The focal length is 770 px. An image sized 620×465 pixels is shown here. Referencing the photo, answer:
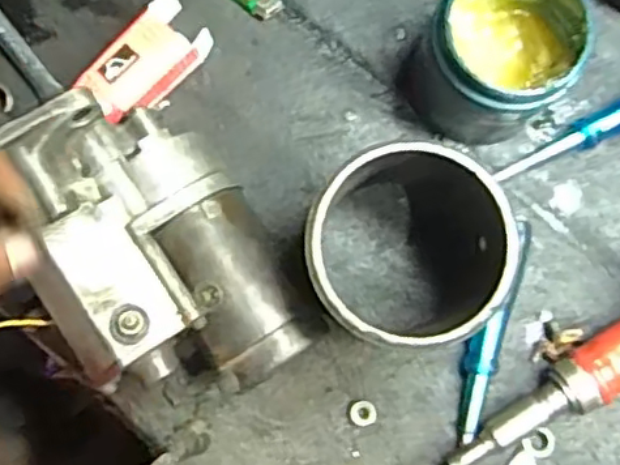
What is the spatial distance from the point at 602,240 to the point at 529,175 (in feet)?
0.216

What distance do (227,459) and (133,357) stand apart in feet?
0.380

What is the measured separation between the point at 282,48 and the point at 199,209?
0.157 m

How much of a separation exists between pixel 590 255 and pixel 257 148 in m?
0.238

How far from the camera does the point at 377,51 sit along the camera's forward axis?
1.764ft

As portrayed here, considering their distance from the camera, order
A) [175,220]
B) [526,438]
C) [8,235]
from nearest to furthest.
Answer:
1. [8,235]
2. [175,220]
3. [526,438]

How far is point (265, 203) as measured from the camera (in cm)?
52.5

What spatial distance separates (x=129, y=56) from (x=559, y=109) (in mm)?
297

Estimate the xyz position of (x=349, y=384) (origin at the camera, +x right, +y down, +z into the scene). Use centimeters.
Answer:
(2.6, 10.0, 51.4)

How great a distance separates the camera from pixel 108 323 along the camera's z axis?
43.0cm

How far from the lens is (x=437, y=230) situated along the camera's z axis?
0.525 m

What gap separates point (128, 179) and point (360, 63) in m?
0.189

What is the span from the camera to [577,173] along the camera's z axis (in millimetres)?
531

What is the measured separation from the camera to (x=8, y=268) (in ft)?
1.181

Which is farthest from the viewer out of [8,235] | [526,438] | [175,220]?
[526,438]

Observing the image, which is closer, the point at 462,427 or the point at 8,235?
the point at 8,235

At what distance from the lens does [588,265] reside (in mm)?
526

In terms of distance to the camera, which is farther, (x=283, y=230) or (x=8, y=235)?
(x=283, y=230)

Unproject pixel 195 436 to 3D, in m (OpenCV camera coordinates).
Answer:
(-0.062, 0.110, 0.419)

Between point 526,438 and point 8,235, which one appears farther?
point 526,438

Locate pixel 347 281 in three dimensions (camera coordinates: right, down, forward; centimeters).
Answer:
(2.5, 3.3, 52.0)

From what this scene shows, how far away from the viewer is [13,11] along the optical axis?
0.546m

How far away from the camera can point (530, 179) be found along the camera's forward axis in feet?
1.734
